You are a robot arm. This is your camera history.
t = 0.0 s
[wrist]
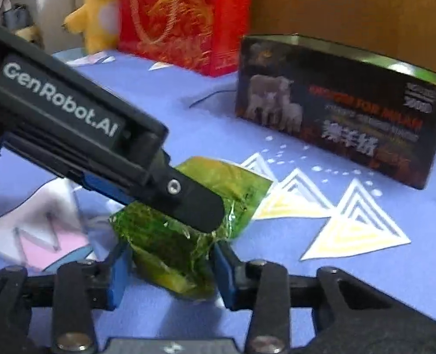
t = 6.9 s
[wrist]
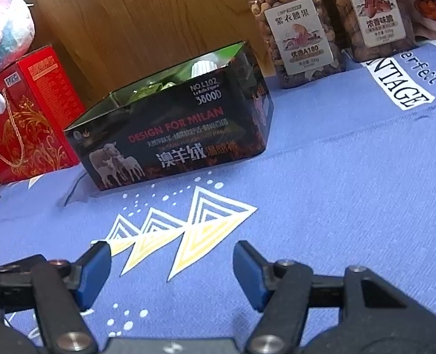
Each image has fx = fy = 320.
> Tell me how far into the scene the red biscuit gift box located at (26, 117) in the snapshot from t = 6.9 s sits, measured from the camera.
Roughly 44.8 cm
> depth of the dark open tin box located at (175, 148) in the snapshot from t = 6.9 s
Roughly 30.5 cm
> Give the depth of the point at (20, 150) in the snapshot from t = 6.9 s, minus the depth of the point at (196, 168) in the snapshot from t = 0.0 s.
29.5 cm
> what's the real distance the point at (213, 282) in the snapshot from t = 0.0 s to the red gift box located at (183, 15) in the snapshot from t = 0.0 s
Roughly 41.5 cm
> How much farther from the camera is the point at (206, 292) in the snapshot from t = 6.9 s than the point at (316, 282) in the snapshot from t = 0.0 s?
9.4 cm
